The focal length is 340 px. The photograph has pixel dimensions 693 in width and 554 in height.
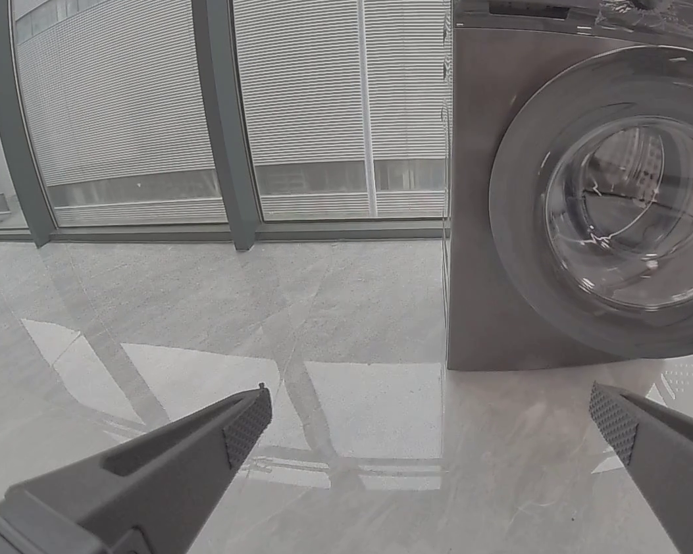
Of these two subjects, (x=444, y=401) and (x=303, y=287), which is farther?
(x=303, y=287)

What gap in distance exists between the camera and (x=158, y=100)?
127.7 centimetres

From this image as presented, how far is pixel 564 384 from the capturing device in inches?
26.58

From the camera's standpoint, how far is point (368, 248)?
132.0 centimetres

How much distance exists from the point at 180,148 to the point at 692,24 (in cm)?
169.1

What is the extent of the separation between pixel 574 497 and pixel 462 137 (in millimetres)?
659

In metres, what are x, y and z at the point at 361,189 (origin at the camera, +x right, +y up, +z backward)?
(0.055, 0.348, -1.350)

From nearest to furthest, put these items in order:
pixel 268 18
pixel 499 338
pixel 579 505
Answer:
pixel 579 505 < pixel 499 338 < pixel 268 18

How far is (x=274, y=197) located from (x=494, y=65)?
117.3cm

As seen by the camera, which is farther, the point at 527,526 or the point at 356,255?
the point at 356,255

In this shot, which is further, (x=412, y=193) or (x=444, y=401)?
(x=412, y=193)

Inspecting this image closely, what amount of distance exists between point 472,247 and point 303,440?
51.4 cm

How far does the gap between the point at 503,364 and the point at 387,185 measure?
0.847m

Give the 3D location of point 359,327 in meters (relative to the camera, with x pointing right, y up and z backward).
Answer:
(0.034, -0.142, -0.960)

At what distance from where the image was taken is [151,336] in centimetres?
102.8

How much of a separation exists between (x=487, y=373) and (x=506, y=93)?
0.614 metres

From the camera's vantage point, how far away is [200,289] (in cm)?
122.0

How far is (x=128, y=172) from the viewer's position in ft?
4.949

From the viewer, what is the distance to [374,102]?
1143 millimetres

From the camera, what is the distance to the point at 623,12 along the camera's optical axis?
0.935 feet

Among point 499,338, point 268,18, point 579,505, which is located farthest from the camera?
point 268,18

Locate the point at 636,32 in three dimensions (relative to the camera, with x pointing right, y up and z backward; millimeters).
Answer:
(407, 348, -296)

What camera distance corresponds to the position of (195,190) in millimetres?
1488
